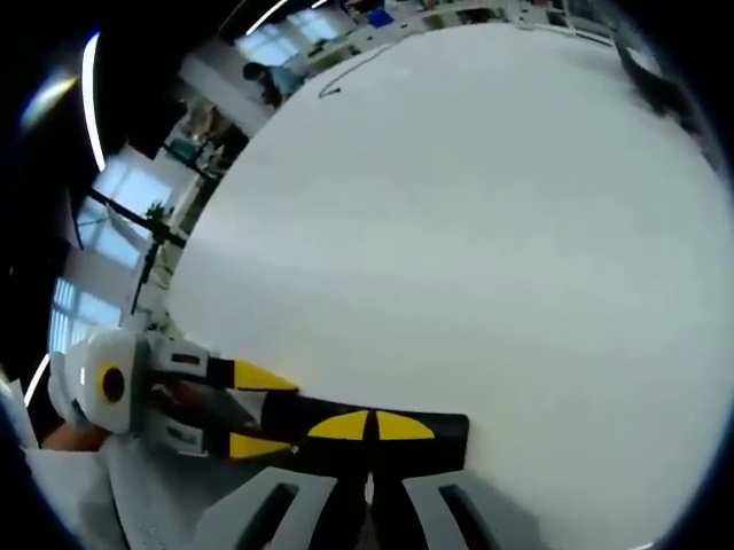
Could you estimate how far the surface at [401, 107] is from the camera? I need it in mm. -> 253 millimeters.
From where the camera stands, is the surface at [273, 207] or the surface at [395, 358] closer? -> The surface at [395, 358].
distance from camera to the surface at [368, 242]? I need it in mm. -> 189 millimeters.
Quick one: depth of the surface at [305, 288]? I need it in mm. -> 208 millimeters.
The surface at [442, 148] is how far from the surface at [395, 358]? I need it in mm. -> 186 millimeters.
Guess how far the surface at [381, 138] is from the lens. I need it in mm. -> 241 millimeters.
